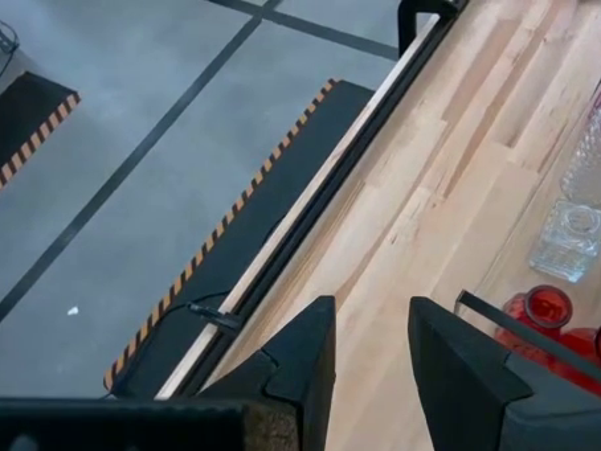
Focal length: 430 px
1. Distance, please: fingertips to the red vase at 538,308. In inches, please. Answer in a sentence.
The separation between the fingertips and the red vase at 538,308 measures 11.4 inches.
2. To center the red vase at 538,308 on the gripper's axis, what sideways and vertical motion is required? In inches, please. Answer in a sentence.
The sideways and vertical offset from the gripper's axis to the red vase at 538,308 is 6.0 inches right and 4.6 inches down.
